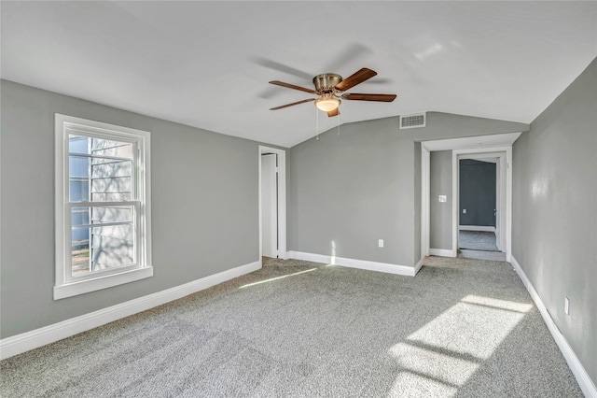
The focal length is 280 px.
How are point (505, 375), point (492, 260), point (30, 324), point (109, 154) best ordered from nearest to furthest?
1. point (505, 375)
2. point (30, 324)
3. point (109, 154)
4. point (492, 260)

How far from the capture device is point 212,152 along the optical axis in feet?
13.0

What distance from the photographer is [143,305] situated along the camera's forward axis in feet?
10.3

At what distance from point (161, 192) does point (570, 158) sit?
153 inches

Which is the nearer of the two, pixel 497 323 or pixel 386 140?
pixel 497 323

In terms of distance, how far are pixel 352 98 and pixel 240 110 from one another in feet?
4.66

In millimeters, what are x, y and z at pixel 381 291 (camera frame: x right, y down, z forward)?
(1072, 1192, 3658)

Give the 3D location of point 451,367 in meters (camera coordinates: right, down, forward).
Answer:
(1.12, 1.23, 2.08)

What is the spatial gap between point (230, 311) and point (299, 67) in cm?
256

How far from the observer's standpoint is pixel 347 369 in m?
2.07

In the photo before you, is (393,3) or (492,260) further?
(492,260)

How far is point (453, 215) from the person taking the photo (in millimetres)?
5461

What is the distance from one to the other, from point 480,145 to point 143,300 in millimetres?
5399

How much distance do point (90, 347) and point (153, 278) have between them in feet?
3.09

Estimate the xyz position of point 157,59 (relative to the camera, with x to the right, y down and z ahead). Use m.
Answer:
(-1.08, -1.06, 2.17)

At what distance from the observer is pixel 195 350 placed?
7.64 feet

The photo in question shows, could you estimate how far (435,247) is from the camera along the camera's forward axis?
568 cm

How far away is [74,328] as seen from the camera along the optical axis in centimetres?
260

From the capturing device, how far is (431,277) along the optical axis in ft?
14.0

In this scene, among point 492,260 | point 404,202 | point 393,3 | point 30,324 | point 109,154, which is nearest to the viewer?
point 393,3

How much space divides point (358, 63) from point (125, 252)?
306cm

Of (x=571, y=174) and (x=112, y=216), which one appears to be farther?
(x=112, y=216)

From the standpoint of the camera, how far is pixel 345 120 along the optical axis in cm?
452
